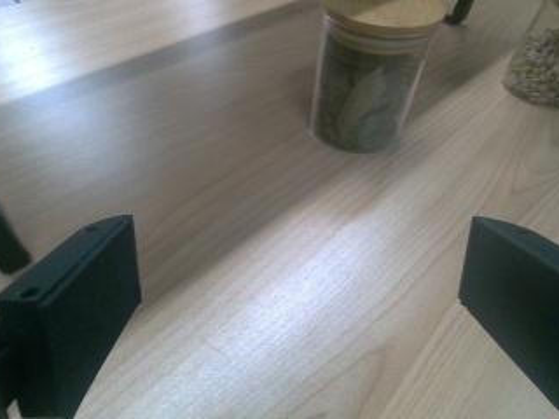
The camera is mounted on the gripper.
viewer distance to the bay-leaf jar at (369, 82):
21.9 cm
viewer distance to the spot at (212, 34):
36.7 cm
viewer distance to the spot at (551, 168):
25.4 cm
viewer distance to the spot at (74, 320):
6.6 cm
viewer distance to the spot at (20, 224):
20.3 cm
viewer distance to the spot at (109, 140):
25.3 cm
